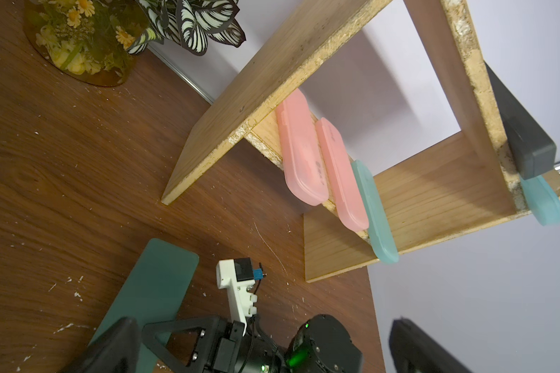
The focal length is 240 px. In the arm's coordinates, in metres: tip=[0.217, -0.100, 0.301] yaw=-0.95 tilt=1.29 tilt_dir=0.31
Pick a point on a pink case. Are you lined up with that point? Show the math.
Pink case: at (351, 210)
Where the gripper would land if lowered straight down: (69, 368)
Gap right in the image ≈ 0.230 m
Gap up in the image ≈ 0.188 m
Image right, in the arm's axes = (cos(yaw), sin(yaw)) = (cos(-0.95), sin(-0.95)) = (0.582, -0.813)
Image up, in the arm's axes = (-sin(yaw), cos(yaw)) = (0.813, 0.582)
Move = gap right × image right + gap up × image up = 0.230 × (0.582, -0.813) + 0.188 × (0.813, 0.582) = (0.287, -0.078) m
Target = tip + move = (0.217, -0.100) + (0.287, -0.078) = (0.504, -0.178) m
Length of the move = √(0.287² + (-0.078)²) = 0.297 m
Lined up (within 0.02 m)? 0.297 ≥ 0.02, so no
